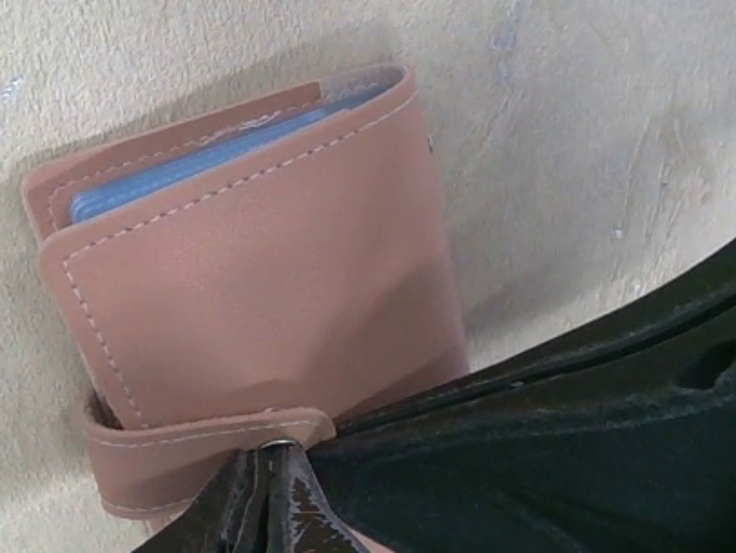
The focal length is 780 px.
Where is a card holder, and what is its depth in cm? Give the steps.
Position in the image: (249, 272)
Edges: (78, 346), (445, 236)
Apparent span = √((445 − 78)² + (346 − 236)²) = 383 px
Real span ≈ 7.3 cm
Distance = focal length × real span / apparent span = 780 × 7.3 / 383 = 14.9 cm
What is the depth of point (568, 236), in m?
0.196
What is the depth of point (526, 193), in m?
0.184
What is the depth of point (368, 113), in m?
0.137
